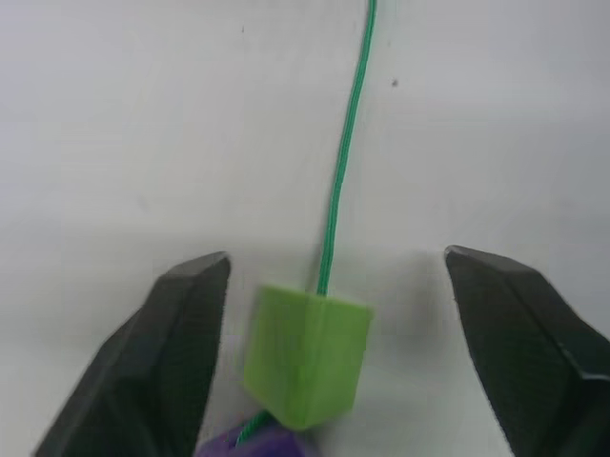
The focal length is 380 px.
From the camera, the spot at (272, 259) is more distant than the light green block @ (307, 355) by 2 cm.
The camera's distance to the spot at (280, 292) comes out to 9 cm.
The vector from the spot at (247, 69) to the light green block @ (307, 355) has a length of 9 cm.
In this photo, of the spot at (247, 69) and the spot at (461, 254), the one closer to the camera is the spot at (461, 254).
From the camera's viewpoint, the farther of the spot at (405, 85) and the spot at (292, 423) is the spot at (405, 85).
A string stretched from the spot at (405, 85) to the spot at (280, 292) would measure 7 cm.
